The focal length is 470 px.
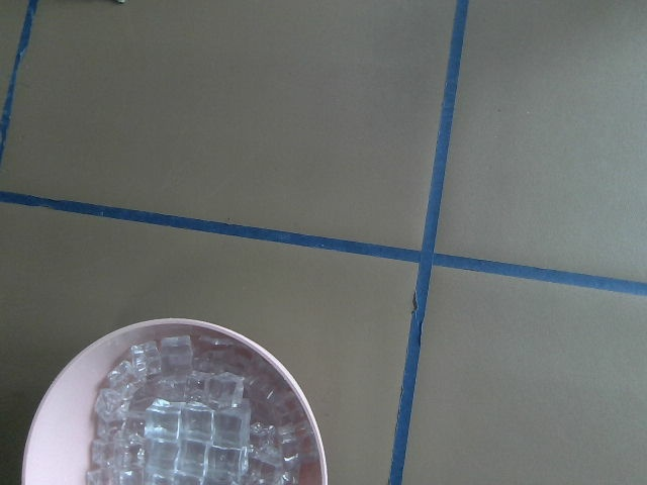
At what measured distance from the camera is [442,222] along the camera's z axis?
393mm

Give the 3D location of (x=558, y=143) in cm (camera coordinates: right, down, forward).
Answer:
(19.5, -8.1, 38.9)

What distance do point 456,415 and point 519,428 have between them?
5.0 cm

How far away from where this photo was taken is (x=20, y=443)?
16.20 inches

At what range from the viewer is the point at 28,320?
422mm

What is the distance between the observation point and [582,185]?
1.260ft

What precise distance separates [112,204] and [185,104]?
4.43 inches

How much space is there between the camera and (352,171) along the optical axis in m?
0.405

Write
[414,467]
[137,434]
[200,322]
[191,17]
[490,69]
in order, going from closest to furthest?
[200,322] → [137,434] → [414,467] → [490,69] → [191,17]

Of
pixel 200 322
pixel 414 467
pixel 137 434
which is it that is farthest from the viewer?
pixel 414 467

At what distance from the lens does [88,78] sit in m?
0.438

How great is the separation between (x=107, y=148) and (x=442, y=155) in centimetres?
30.1

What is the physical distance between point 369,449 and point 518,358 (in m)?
0.141

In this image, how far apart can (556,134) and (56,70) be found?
457mm

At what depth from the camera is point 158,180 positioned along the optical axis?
0.422m

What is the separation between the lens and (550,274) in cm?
38.0

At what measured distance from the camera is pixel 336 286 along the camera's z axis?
1.301ft

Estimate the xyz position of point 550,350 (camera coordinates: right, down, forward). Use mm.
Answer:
(181, 88, 375)

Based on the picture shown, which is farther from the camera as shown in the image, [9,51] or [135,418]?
[9,51]

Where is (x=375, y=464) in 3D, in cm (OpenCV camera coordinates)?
(4.1, 18.2, 38.0)

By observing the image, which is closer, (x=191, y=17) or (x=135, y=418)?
(x=135, y=418)

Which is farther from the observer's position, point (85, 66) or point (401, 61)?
point (85, 66)

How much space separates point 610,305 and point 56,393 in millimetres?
418
